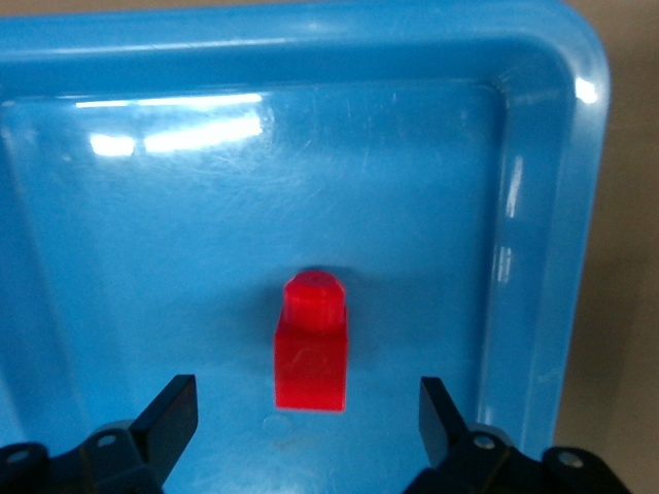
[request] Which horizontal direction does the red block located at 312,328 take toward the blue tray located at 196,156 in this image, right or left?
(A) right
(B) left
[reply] B
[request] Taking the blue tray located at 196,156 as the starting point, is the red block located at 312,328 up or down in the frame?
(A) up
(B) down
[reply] B
